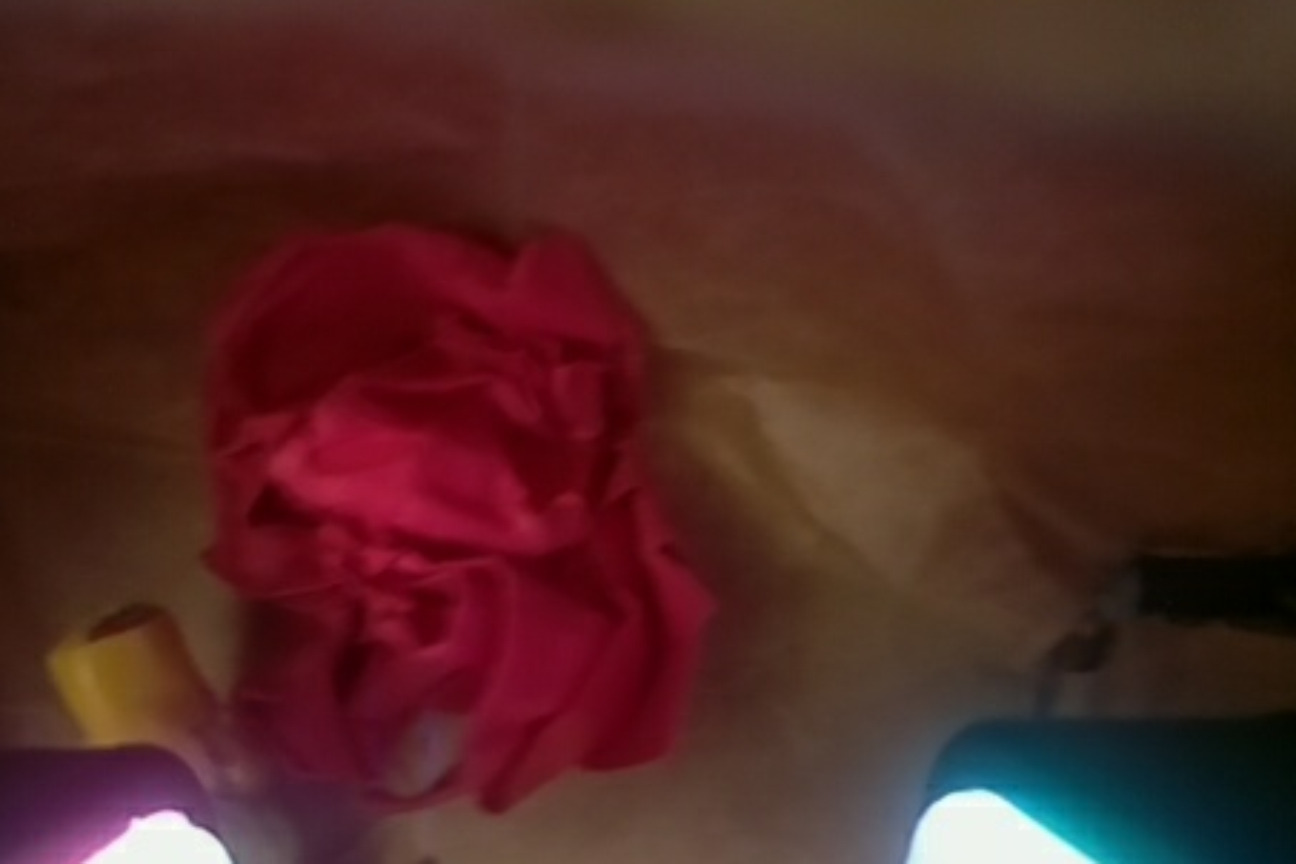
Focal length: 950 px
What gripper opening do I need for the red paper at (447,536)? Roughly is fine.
5cm
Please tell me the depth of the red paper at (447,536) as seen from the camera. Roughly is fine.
9cm
